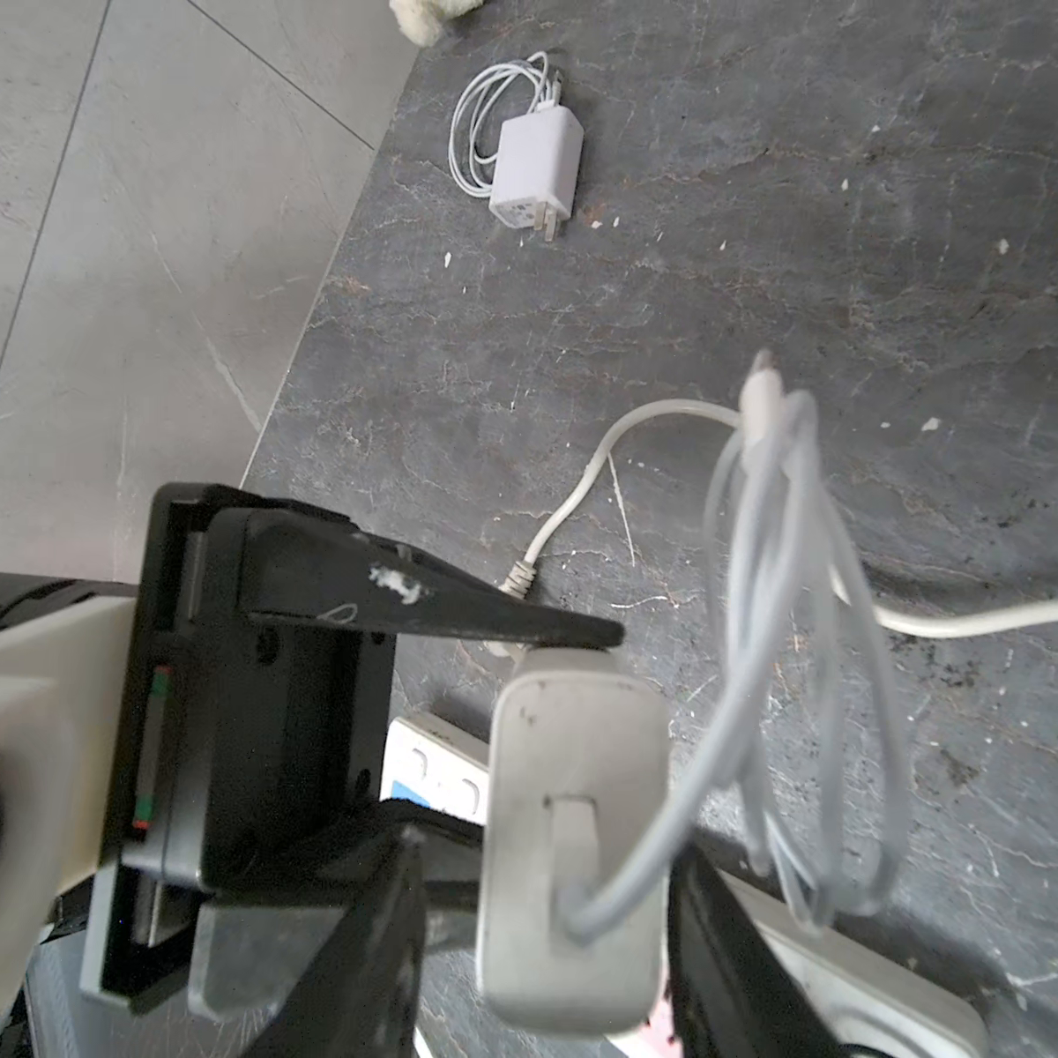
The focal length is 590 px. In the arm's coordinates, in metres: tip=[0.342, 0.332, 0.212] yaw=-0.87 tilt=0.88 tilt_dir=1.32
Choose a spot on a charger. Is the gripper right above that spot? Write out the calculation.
Charger: pixel (532, 185)
Spot straight below the gripper: (540, 866)
Gap right in the picture ≈ -0.119 m
Gap up in the picture ≈ 0.290 m
Picture right, in the arm's axes = (cos(yaw), sin(yaw)) = (cos(-0.87), sin(-0.87)) = (0.645, -0.764)
Picture up, in the arm's axes = (-sin(yaw), cos(yaw)) = (0.764, 0.645)
Move = gap right × picture right + gap up × picture up = -0.119 × (0.645, -0.764) + 0.290 × (0.764, 0.645) = (0.145, 0.278) m
Target = tip + move = (0.342, 0.332) + (0.145, 0.278) = (0.487, 0.610) m
Distance to move = √(0.145² + 0.278²) = 0.314 m
Lined up (within 0.02 m)? 0.314 ≥ 0.02, so no
